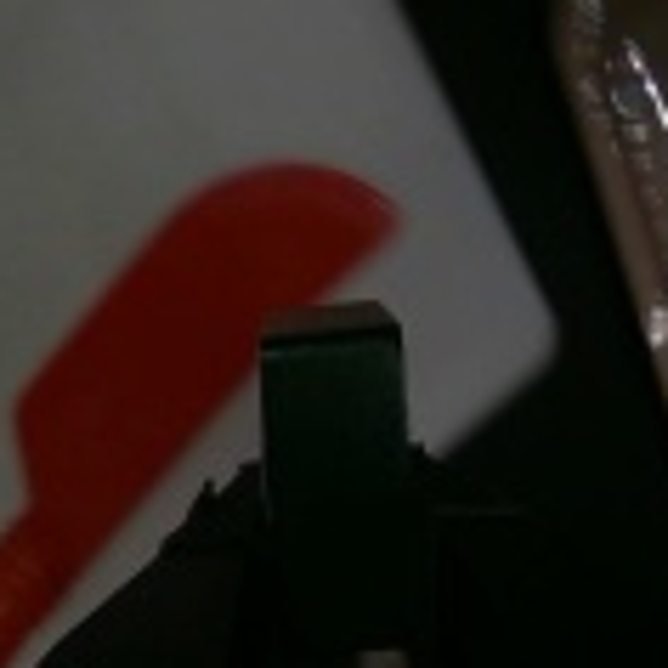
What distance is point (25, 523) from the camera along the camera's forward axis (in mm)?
257

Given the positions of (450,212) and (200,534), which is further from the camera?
(450,212)

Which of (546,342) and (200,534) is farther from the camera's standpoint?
(546,342)

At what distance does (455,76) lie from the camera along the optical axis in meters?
0.240

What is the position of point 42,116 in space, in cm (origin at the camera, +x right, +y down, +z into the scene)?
(-8.0, -4.5, 24.2)

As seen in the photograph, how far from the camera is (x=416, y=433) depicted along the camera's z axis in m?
0.250

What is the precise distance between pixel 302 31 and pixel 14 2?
3.09 inches

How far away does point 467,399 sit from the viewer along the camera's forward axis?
0.817 ft

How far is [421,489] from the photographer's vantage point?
0.119m

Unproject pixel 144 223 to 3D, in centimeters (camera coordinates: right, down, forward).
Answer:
(-5.3, -2.3, 24.6)

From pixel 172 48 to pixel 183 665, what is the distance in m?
0.178

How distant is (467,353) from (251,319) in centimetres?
6.0

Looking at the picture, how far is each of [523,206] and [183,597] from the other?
0.168 m

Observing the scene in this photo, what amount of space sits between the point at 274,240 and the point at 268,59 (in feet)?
0.119

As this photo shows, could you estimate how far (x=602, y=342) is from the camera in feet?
0.810

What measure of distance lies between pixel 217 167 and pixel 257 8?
33 mm

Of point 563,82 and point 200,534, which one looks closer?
point 200,534

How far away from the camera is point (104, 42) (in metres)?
0.240

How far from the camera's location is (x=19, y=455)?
25.4cm

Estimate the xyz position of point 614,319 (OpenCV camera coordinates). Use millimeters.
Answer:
(76, -3, 246)

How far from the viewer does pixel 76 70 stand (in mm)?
241
